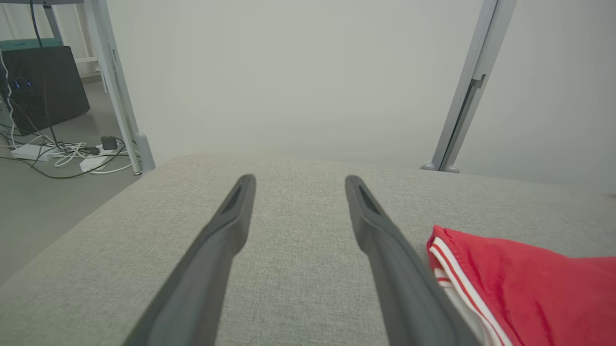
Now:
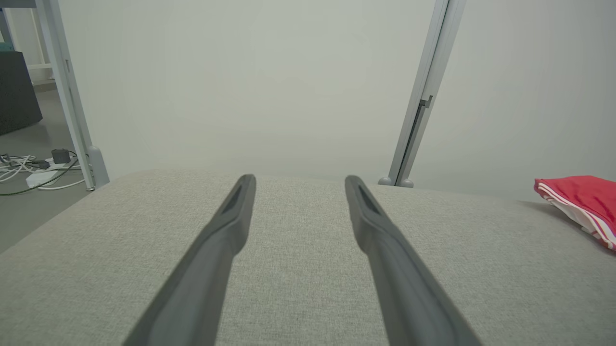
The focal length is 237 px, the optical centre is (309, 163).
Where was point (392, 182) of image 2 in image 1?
[436, 168]
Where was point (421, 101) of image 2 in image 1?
[472, 80]
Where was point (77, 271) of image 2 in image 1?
[143, 247]
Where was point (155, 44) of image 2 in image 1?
[195, 31]
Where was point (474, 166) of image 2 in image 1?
[528, 151]
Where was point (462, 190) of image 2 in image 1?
[513, 178]
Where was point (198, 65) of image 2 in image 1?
[236, 49]
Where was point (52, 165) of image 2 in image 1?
[101, 151]
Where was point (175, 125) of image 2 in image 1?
[215, 111]
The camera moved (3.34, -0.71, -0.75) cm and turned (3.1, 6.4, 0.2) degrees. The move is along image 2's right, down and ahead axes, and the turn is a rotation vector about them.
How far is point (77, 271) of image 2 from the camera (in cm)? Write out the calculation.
Match in image 1: (143, 247)
Lens distortion: too large to triangulate
Depth ≈ 22.4 cm
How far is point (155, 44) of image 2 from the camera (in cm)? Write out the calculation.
Match in image 1: (195, 31)
Lens distortion: small
With the camera's turn undone = (195, 31) rotated by (-3.1, -6.4, -0.2) degrees = (164, 40)
Disparity in x = 164 − 155 = 9 px, too small to triangulate
Depth ≈ 63.4 cm
